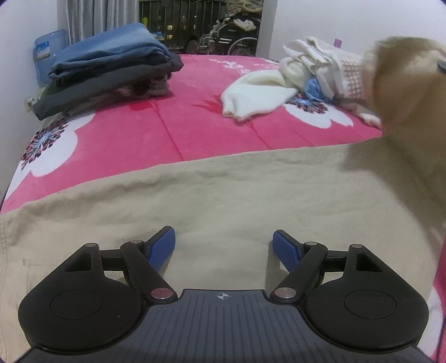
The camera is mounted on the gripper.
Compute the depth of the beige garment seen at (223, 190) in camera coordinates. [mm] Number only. 184
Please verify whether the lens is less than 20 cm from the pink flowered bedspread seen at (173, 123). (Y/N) N.
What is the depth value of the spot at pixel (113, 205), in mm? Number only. 154
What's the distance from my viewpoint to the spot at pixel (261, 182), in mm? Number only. 199
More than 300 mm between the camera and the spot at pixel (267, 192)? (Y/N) N.
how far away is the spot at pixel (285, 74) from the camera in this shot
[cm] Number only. 47.9
